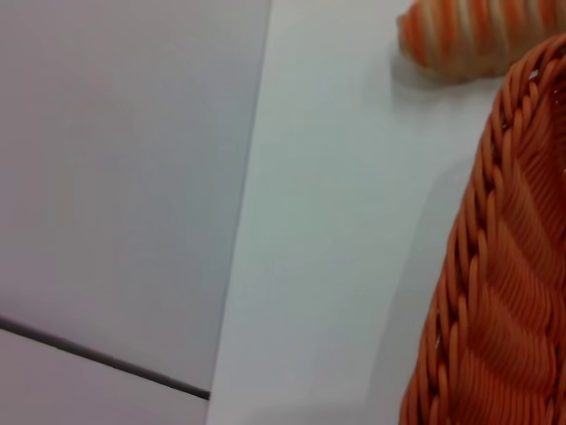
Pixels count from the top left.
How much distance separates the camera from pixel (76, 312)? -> ~22 cm
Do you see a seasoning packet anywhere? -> No
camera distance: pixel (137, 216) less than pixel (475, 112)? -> Yes
